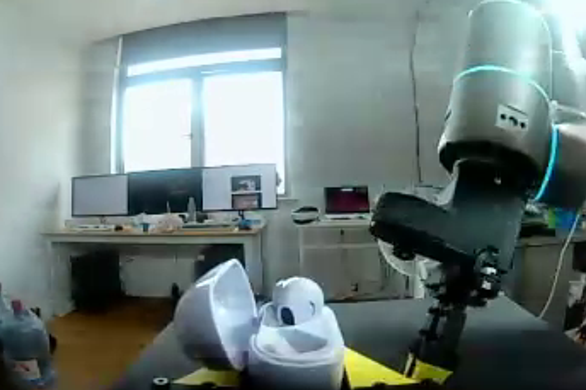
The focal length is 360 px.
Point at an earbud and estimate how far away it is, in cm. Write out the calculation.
Position in the image: (297, 297)
Edges: (273, 302), (322, 302)
Size in pixels = 322 - 273 = 49 px
True size ~ 1.6 cm
Depth = focal length * true size / size in pixels = 360 * 1.6 / 49 = 11.8 cm
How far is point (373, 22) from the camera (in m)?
2.742
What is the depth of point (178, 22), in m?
2.790
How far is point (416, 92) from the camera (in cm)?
276.1
